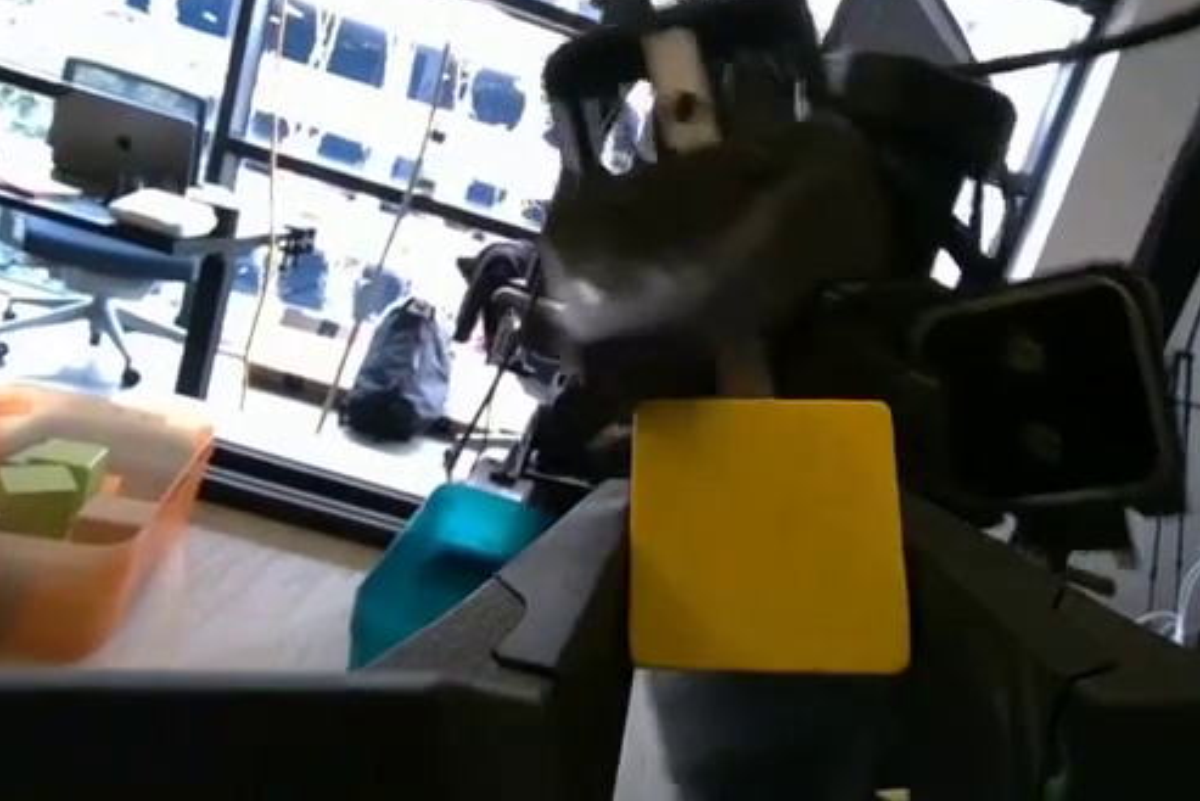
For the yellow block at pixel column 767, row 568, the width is 29 mm.
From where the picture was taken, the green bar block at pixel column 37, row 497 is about 400 mm away.
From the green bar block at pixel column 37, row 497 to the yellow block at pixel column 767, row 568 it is 460 mm.
